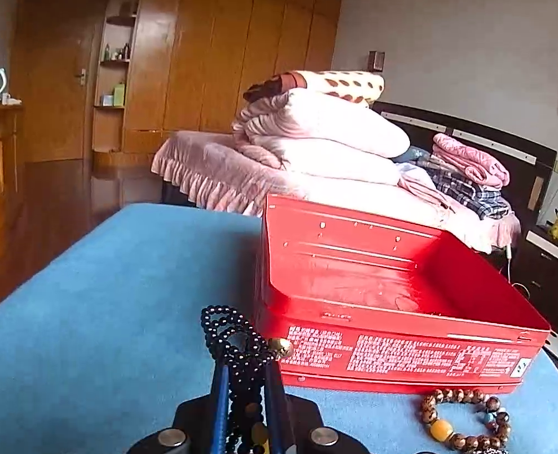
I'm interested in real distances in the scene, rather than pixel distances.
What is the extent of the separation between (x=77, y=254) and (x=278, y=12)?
12.659ft

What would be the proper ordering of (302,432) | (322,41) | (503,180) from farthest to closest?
(322,41), (503,180), (302,432)

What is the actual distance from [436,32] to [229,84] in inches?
85.00

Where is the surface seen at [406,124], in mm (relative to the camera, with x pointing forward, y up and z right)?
(2980, 1004, 1211)

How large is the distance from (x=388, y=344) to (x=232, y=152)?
54.05 inches

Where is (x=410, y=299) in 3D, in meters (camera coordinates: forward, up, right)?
(0.357, -0.076, 0.149)

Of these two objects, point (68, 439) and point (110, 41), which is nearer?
point (68, 439)

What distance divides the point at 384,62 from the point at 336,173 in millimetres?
2576

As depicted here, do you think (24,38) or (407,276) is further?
(24,38)

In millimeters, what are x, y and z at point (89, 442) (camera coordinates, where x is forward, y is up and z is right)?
(129, -108, -97)

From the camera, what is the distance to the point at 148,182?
111.20 inches

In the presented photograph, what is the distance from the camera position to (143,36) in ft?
8.974

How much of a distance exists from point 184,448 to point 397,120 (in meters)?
3.406

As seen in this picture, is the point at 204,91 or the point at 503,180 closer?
the point at 503,180

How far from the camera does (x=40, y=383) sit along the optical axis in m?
0.154

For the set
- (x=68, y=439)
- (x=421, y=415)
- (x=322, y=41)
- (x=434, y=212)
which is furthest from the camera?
(x=322, y=41)

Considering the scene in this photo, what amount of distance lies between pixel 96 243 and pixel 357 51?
389.2 cm

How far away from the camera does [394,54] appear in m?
3.051

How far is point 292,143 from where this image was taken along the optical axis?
123.3 cm

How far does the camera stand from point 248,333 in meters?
0.134

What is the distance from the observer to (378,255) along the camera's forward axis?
0.420m

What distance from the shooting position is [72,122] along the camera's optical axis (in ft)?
10.090

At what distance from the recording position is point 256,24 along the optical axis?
323.0 cm
